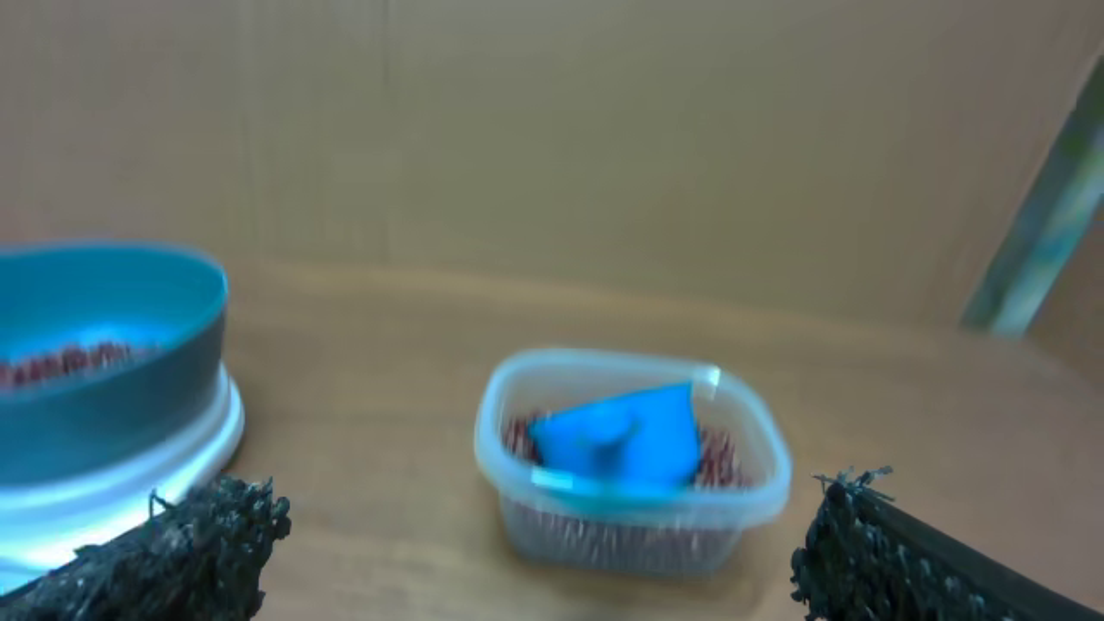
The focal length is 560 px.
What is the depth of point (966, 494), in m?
0.380
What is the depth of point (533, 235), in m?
0.614
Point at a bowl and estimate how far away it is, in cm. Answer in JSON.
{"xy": [135, 294], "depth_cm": 36.1}
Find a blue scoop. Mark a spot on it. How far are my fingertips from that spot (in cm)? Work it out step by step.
Where the fingertips would meet: at (545, 512), depth ≈ 9.5 cm
Blue scoop: at (623, 439), depth ≈ 26.0 cm
Ahead = object depth - fingertip depth = 26.0 - 9.5 = 16.5 cm
Right of the fingertips ≈ 3.6 cm
Down from the fingertips ≈ 2.6 cm
Straight-line distance = sqrt(ahead^2 + right^2 + down^2) = sqrt(16.5^2 + 3.6^2 + 2.6^2) = 17.1 cm
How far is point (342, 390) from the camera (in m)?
0.413
